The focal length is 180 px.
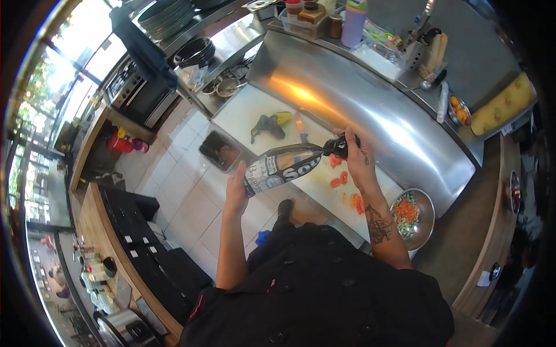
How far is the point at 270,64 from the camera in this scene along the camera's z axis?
2.571 feet

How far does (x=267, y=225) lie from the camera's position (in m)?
1.51

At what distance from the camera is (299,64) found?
765 mm

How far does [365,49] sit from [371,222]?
0.61 meters

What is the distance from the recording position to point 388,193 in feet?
2.08

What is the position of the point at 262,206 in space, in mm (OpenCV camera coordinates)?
(-121, 273, 1562)

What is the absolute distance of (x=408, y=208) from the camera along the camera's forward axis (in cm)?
57.5

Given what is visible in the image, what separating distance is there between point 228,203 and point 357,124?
1.14 m

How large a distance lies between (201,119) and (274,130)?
144.2cm

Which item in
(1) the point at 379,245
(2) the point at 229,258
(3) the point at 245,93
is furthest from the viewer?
(3) the point at 245,93

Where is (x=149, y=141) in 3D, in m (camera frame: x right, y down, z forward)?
(-1.619, -0.444, 1.819)

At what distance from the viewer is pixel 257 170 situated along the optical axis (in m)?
0.44

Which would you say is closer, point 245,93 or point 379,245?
point 379,245

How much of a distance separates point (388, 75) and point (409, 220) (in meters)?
0.59

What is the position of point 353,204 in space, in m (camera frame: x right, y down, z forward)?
(0.309, 0.116, 0.668)

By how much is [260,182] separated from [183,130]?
1.84m

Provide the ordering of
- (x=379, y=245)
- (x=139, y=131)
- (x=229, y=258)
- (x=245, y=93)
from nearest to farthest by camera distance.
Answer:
(x=379, y=245)
(x=229, y=258)
(x=245, y=93)
(x=139, y=131)

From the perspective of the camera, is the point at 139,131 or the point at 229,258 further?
the point at 139,131

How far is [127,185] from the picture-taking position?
1850 mm

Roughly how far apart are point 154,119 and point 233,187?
2.03 meters

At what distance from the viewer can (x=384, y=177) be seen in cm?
66.0

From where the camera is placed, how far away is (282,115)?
2.495ft
